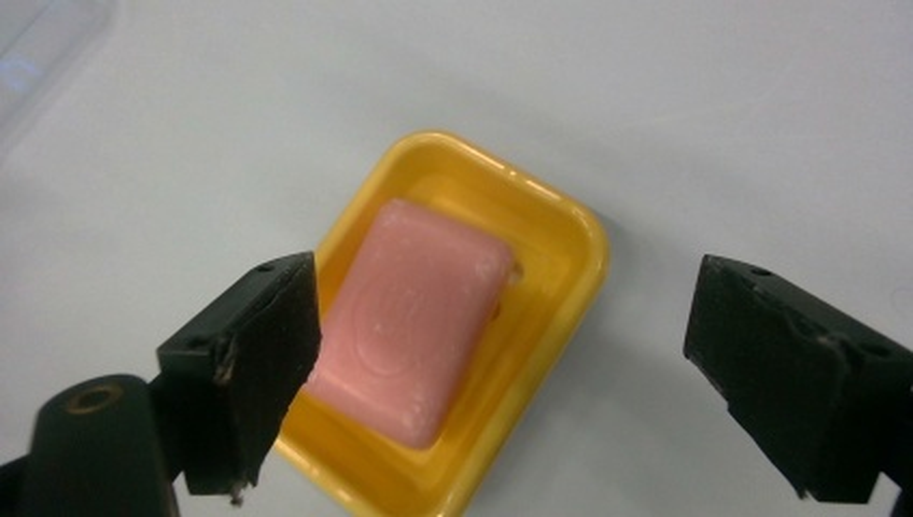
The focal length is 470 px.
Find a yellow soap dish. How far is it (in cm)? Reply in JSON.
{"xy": [384, 479], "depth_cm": 16.2}
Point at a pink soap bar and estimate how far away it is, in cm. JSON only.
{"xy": [427, 278], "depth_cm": 15.8}
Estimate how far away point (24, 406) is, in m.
0.207
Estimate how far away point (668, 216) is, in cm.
19.7
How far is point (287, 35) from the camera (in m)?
0.239
